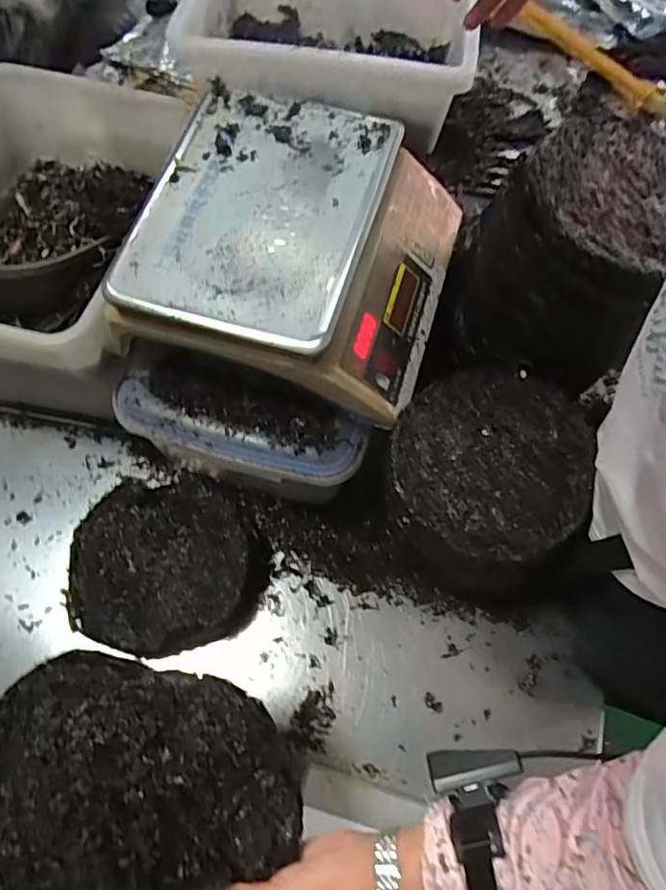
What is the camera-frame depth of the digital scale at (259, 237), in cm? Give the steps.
Opposite edges: (146, 198), (438, 305)
True size parallel to the image plane ≈ 35.0 cm
Size in the image = √((438 - 146)² + (305 - 198)²) = 311 px
Focal length ≈ 550 px
Distance from the camera = focal length × true size / size in the image = 550 × 35.0 / 311 = 61.9 cm
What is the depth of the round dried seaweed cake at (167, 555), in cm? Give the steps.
Opposite edges: (68, 567), (269, 567)
True size parallel to the image plane ≈ 25.3 cm
Size in the image = 269 - 68 = 201 px
Distance from the camera = focal length × true size / size in the image = 550 × 25.3 / 201 = 69.2 cm
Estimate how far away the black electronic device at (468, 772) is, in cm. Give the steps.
Opposite edges: (429, 776), (517, 753)
True size parallel to the image plane ≈ 7.1 cm
Size in the image = √((517 - 429)² + (776 - 753)²) = 91 px
Distance from the camera = focal length × true size / size in the image = 550 × 7.1 / 91 = 42.9 cm
